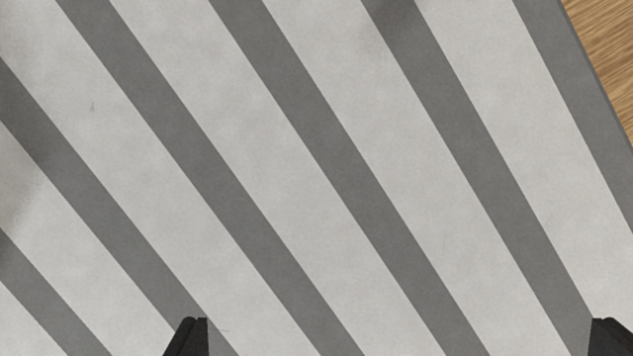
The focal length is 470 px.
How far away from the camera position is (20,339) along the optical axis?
0.450 ft

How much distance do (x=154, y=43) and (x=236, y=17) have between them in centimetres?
2.1

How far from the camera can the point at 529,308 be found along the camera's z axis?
0.14m

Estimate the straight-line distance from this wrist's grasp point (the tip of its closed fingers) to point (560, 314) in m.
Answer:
0.06

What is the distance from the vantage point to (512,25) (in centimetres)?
11.7

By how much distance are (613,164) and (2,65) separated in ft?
0.52

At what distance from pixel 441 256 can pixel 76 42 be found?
0.363 feet

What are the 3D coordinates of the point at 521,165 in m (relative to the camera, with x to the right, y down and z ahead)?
(0.055, -0.003, 0.125)

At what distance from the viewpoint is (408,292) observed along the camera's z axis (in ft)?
0.44

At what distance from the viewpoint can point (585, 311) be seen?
5.37 inches

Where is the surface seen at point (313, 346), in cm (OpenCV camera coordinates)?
(-0.1, 5.0, 13.9)

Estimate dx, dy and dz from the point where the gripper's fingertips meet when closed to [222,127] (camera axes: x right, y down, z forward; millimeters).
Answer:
(-43, -49, 16)

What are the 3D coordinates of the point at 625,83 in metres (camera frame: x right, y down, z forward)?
(0.555, -0.170, 0.848)

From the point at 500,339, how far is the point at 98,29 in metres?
0.14

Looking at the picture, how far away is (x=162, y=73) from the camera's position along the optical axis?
0.12 metres

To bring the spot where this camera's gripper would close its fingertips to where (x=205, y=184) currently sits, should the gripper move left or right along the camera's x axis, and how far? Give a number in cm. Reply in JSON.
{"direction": "left", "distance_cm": 4.8}

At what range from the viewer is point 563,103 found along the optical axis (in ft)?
0.40

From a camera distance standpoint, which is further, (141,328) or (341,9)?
(141,328)

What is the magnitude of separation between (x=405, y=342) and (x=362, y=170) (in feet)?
0.18

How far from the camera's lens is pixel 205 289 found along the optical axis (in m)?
0.13

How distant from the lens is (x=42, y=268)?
0.432 ft

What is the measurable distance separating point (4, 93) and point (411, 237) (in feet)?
0.37
